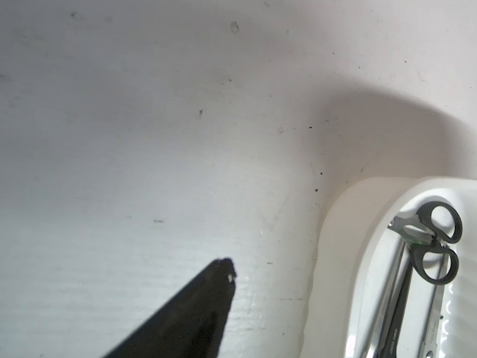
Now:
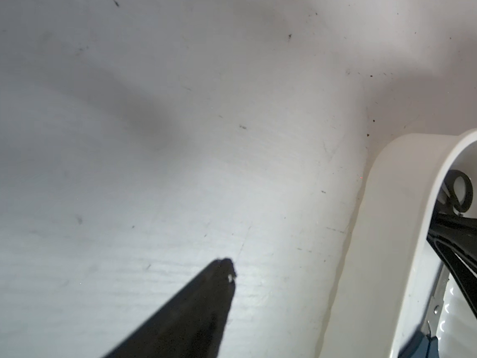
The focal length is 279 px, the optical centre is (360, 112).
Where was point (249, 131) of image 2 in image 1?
[166, 223]
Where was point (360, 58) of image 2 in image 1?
[293, 112]
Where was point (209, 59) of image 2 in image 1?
[105, 161]
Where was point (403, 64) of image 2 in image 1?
[349, 105]
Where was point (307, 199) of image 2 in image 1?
[250, 275]
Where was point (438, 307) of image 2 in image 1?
[433, 350]
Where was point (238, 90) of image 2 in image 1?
[146, 185]
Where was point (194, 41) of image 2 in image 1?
[83, 147]
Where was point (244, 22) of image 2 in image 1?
[142, 112]
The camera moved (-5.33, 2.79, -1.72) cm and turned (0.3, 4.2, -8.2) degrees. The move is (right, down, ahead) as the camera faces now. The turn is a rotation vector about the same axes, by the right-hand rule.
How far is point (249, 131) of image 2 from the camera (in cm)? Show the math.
Same point in image 1: (166, 223)
Lens distortion: small, but non-square pixels can throw off triangulation
Estimated depth ≈ 14.7 cm
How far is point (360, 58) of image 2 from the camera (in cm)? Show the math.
Same point in image 1: (293, 112)
Lens distortion: small
Corrected for the turn = (293, 112) rotated by (-0.3, -4.2, 8.2) degrees = (272, 102)
Shift in x = 272 - 360 = -88 px
Pixels from centre = 272 - 360 = -88 px
Depth = (focal length · move right - pixels from centre · move ahead) / shift = (279 · (-5.33) - (-88) · (-1.72)) / (-88) = (-1487.07 - 151.36) / (-88) = -1638.43 / (-88) = 18.6 cm
